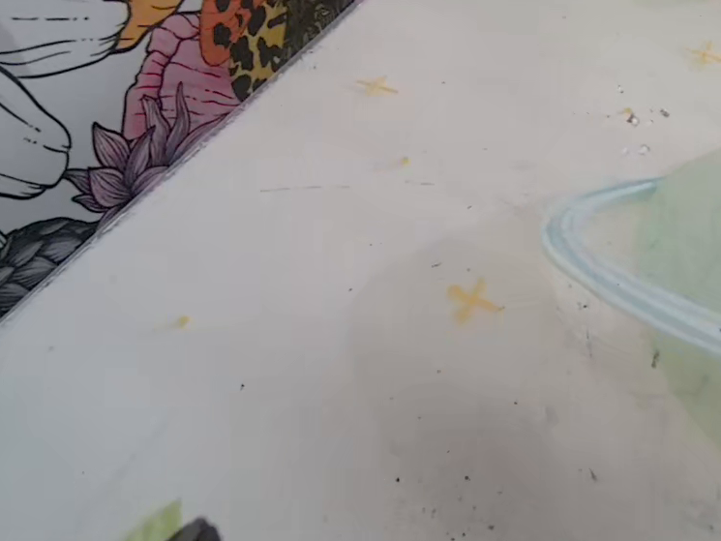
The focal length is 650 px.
Of the two, the spot at column 640, row 433 and the spot at column 512, row 209, the one nearest the camera is the spot at column 640, row 433.
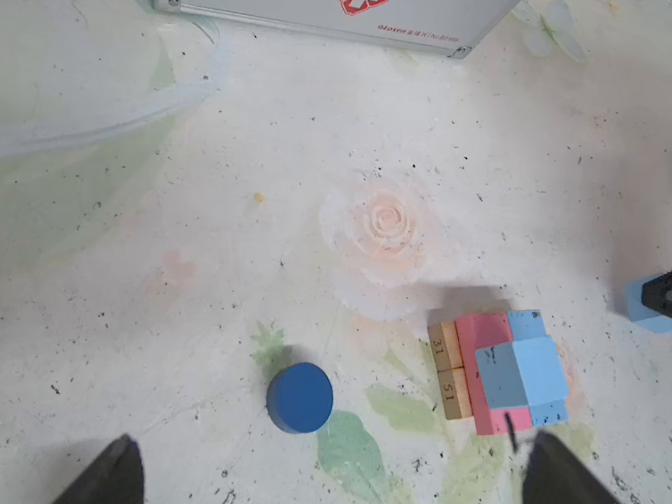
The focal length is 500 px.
Of the two, the spot at column 12, row 166 and the spot at column 505, row 204, the one nearest the camera is the spot at column 12, row 166.
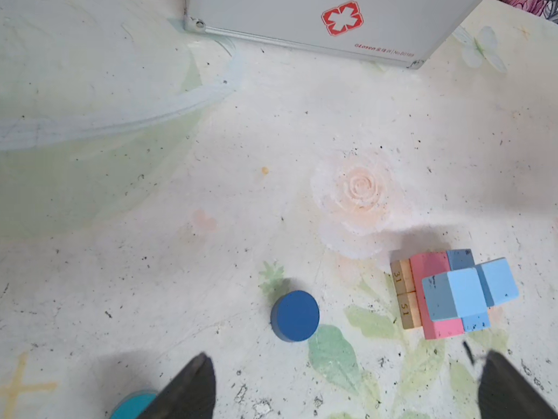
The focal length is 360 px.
Of the two, the spot at column 301, row 53 and the spot at column 61, row 31, the one nearest the camera is the spot at column 61, row 31.
